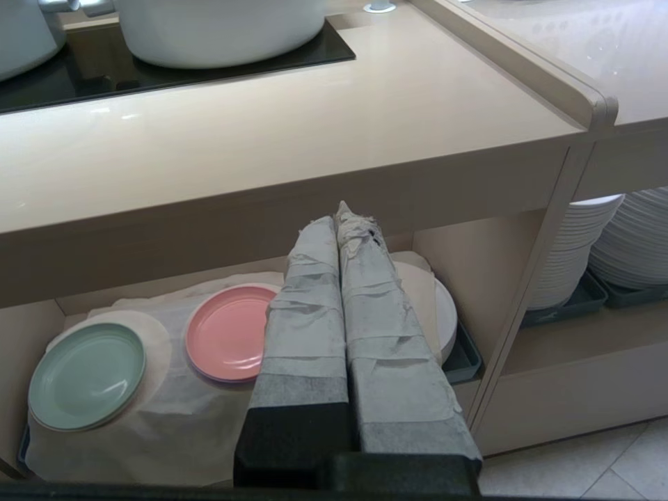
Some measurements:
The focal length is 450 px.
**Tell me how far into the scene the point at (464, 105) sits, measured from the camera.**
52 cm

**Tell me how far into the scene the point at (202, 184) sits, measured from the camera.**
42 cm

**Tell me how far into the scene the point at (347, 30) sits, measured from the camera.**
73 cm

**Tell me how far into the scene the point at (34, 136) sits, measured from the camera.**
50 cm

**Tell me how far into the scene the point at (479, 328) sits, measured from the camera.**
79 cm

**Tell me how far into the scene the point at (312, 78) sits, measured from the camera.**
59 cm

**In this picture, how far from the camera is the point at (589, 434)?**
115 cm

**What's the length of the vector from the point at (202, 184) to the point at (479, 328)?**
56 cm

